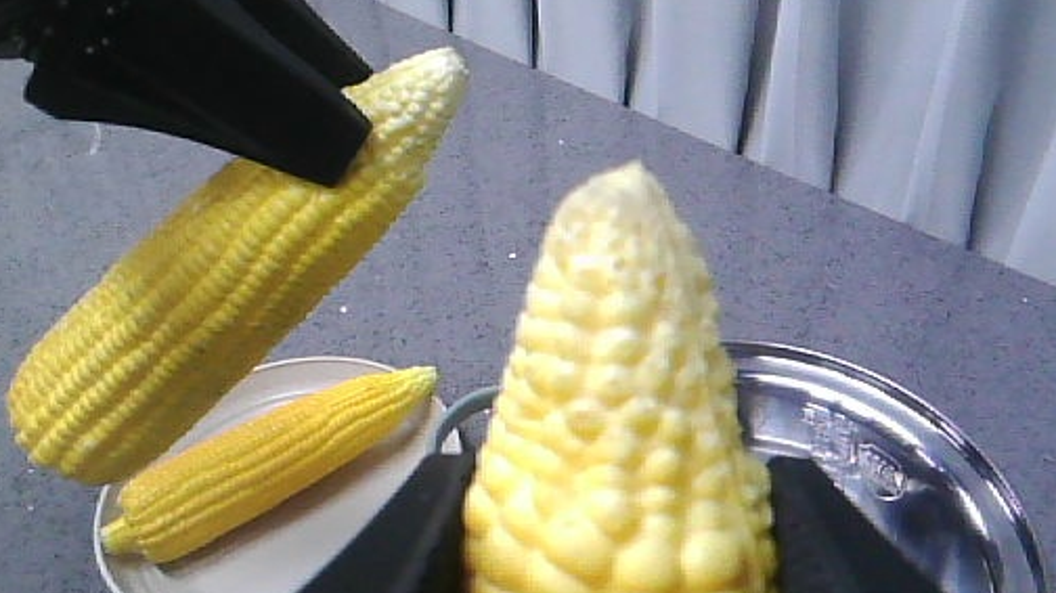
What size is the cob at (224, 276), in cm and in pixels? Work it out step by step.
True size ≈ 17.1 cm
Edge pixels: (32, 460), (457, 55)
Size in pixels = √((457 − 32)² + (460 − 55)²) = 587 px
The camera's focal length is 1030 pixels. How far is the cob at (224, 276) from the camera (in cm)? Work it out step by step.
Depth = focal length × true size / size in pixels = 1030 × 17.1 / 587 = 30.0 cm
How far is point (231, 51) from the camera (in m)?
0.26
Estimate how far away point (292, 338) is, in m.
0.68
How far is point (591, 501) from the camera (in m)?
0.10
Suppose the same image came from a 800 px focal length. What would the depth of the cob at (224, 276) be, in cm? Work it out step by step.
Depth = focal length × true size / size in pixels = 800 × 17.1 / 587 = 23.3 cm
